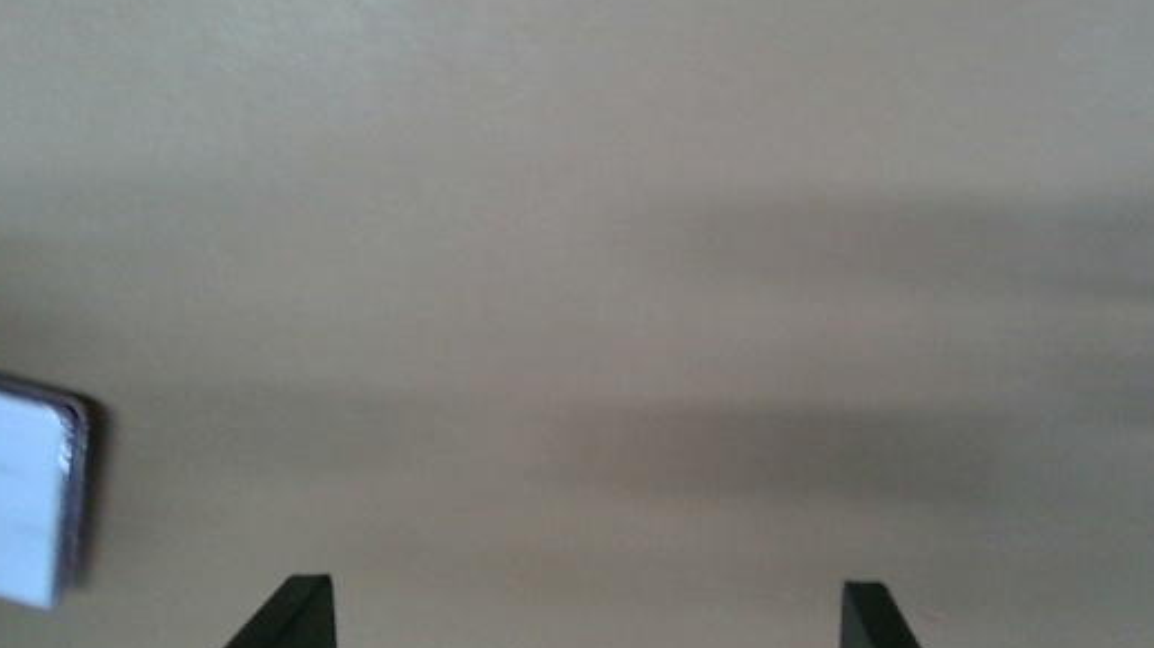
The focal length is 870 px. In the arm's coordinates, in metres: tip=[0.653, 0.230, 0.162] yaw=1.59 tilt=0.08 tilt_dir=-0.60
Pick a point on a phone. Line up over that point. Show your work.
Phone: pixel (12, 435)
Spot straight below the gripper: (641, 366)
Error right in the picture ≈ -0.238 m
Error up in the picture ≈ -0.021 m
Picture right, in the arm's axes = (cos(yaw), sin(yaw)) = (cos(1.59), sin(1.59)) = (-0.019, 1.000)
Picture up, in the arm's axes = (-sin(yaw), cos(yaw)) = (-1.000, -0.019)
Move = error right × picture right + error up × picture up = -0.238 × (-0.019, 1.000) + (-0.021) × (-1.000, -0.019) = (0.026, -0.238) m
Target = tip + move = (0.653, 0.230) + (0.026, -0.238) = (0.679, -0.008) m
Distance to move = √(0.026² + (-0.238)²) = 0.239 m
Lined up before the move (within 0.02 m)? 0.239 ≥ 0.02, so no
